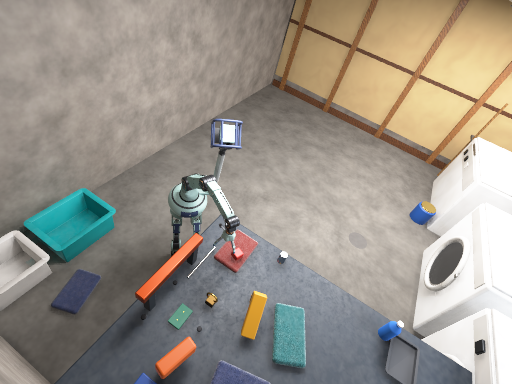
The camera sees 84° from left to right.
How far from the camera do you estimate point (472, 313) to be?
2.564 metres

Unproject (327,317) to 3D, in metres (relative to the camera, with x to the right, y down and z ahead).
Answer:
(0.518, 0.909, 2.053)

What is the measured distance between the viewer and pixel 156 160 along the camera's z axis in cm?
393.9

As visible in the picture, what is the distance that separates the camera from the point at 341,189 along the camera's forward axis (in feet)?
14.574

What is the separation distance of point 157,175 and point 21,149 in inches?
60.19

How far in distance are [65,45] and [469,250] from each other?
4130 mm

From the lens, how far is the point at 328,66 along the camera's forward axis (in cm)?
560.5

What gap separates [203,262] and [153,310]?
466mm

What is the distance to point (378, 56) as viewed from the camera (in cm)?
507.7

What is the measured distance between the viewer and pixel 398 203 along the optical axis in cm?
453.4

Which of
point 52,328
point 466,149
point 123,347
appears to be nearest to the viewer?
point 123,347

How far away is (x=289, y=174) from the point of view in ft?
14.431

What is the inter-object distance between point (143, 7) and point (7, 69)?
130.5 centimetres

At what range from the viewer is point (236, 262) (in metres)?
2.141

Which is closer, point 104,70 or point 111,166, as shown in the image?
point 104,70

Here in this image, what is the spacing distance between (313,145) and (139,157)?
293.6 cm

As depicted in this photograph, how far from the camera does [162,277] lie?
168.8 centimetres

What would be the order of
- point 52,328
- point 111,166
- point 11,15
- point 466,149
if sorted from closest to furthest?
point 11,15
point 52,328
point 111,166
point 466,149

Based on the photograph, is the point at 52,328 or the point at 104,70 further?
the point at 104,70

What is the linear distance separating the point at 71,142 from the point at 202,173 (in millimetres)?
1615

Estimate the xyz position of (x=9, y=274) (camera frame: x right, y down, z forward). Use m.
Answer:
(-2.196, 0.735, 2.526)

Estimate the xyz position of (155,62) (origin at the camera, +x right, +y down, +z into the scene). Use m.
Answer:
(-1.121, -1.444, 3.162)

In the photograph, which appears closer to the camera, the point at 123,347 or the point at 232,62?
the point at 123,347
